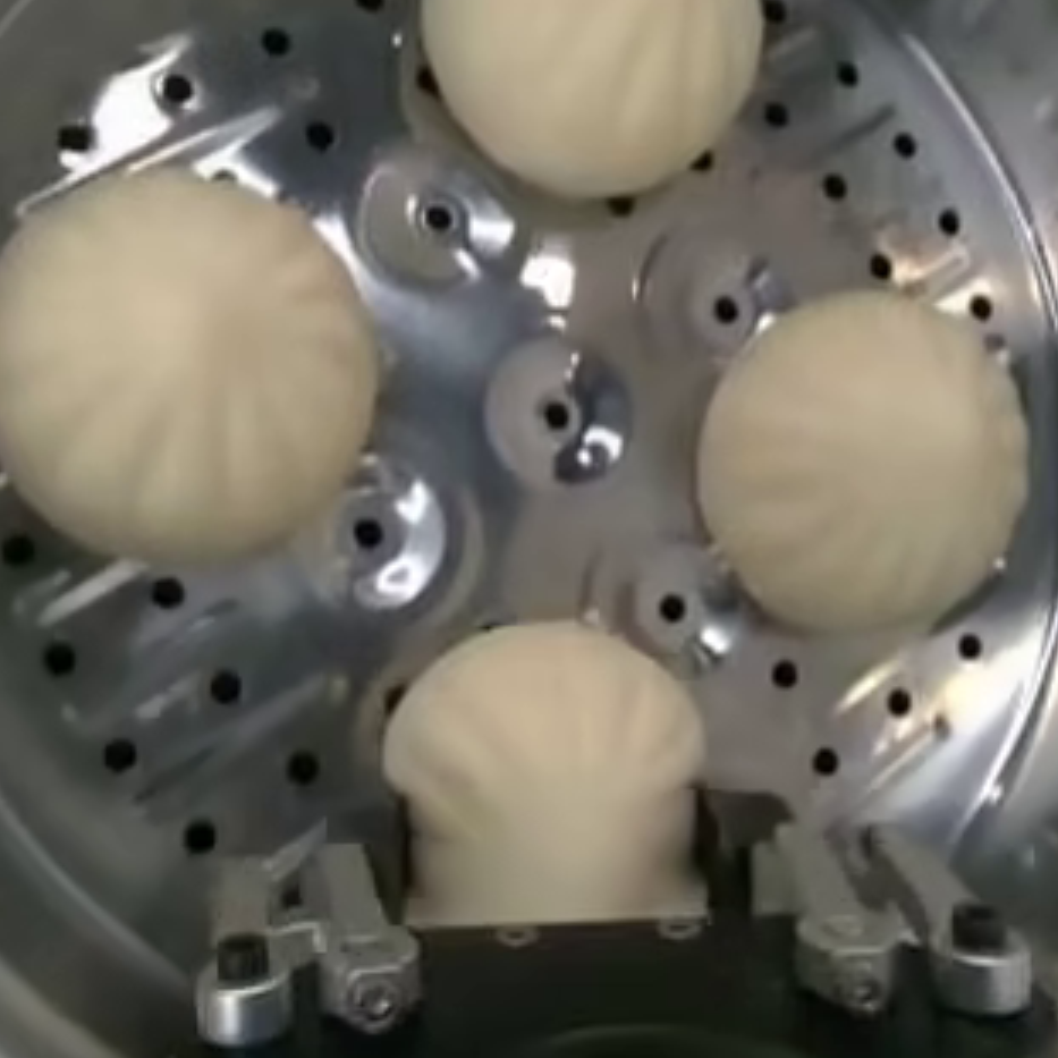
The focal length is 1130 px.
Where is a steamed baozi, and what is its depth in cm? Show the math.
Position in the image: (175, 341)
Opposite edges: (140, 559), (204, 180)
Apparent size = √((204 - 140)² + (559 - 180)²) = 384 px
True size ≈ 6.5 cm
Depth = focal length × true size / apparent size = 1130 × 6.5 / 384 = 19.1 cm
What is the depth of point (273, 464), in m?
0.191
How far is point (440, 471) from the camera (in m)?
0.236
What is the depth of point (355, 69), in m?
0.239
